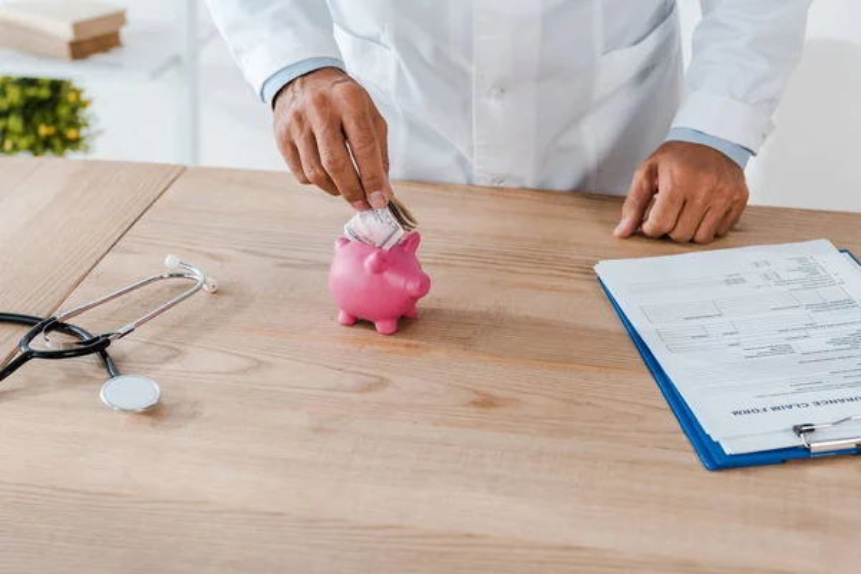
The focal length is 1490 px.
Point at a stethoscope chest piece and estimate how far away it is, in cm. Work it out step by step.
Pixel: (131, 393)
Edge pixels: (102, 392), (160, 393)
Size in pixels = √((160 - 102)² + (393 - 392)²) = 58 px
Physical size ≈ 4.8 cm
Depth = focal length × physical size / size in pixels = 1490 × 4.8 / 58 = 123.3 cm
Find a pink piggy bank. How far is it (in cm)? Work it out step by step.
Pixel: (378, 281)
Edge pixels: (329, 286), (429, 277)
Size in pixels = √((429 - 329)² + (286 - 277)²) = 100 px
Physical size ≈ 8.9 cm
Depth = focal length × physical size / size in pixels = 1490 × 8.9 / 100 = 132.6 cm
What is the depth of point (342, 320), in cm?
134.5
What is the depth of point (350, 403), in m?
1.237
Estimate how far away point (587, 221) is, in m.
1.566
